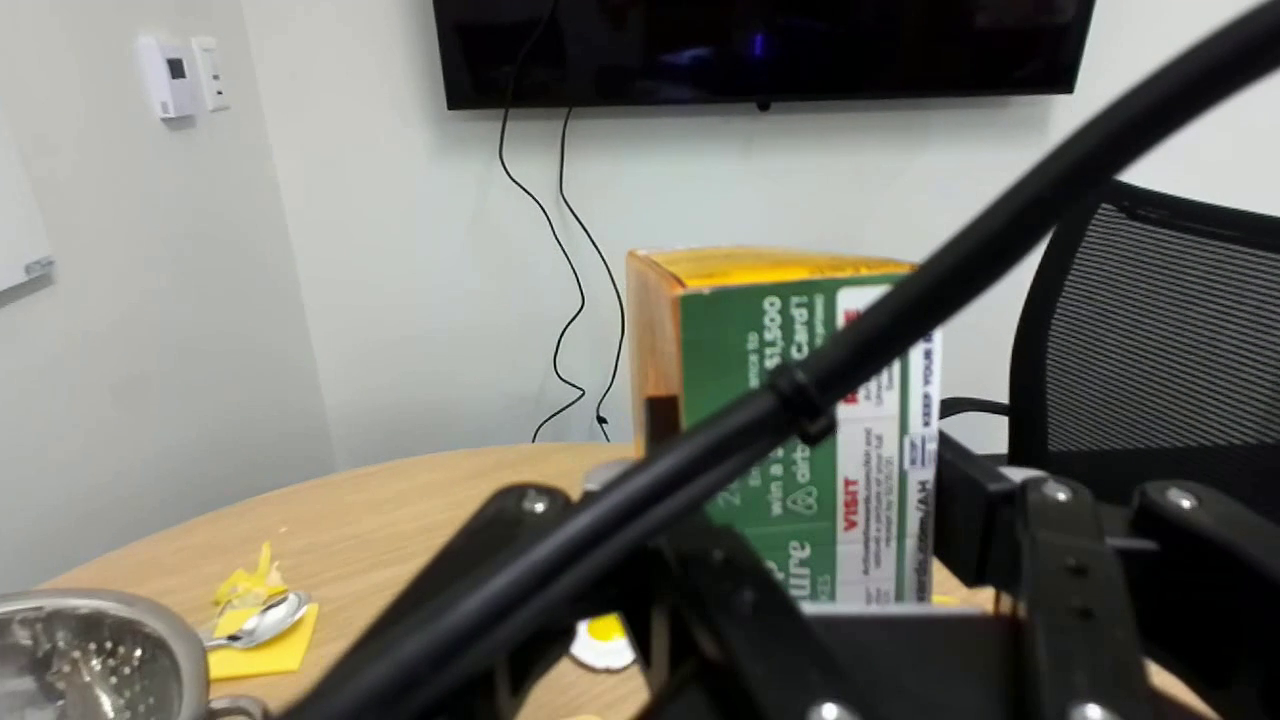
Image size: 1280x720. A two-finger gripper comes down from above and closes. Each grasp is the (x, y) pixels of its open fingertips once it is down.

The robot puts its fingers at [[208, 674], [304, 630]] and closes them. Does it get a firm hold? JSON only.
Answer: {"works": false, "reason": "misses"}

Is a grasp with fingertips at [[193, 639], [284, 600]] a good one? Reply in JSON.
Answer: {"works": true}

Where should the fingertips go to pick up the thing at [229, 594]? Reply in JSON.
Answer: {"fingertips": [[197, 627], [284, 590]]}

